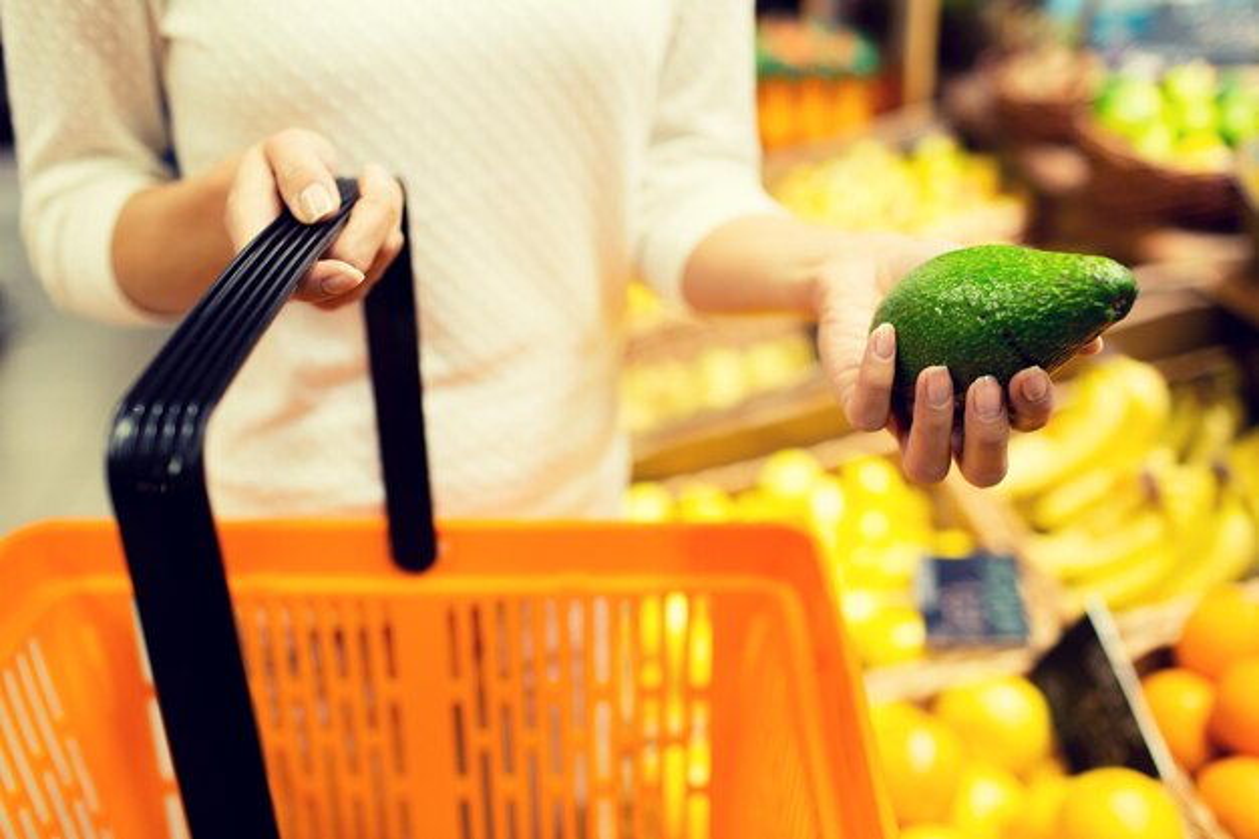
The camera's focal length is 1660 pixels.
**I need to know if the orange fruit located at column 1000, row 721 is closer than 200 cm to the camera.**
Yep

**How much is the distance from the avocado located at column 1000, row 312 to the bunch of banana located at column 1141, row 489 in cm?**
61.1 cm

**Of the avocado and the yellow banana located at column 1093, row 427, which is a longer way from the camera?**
The yellow banana

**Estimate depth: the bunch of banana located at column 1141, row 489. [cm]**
126.2 cm

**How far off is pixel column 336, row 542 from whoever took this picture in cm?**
81.6 cm

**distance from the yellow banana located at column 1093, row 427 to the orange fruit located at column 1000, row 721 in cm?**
40.1 cm

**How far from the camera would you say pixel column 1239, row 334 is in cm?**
133.7 cm

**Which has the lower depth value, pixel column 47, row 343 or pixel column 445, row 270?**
Pixel column 445, row 270

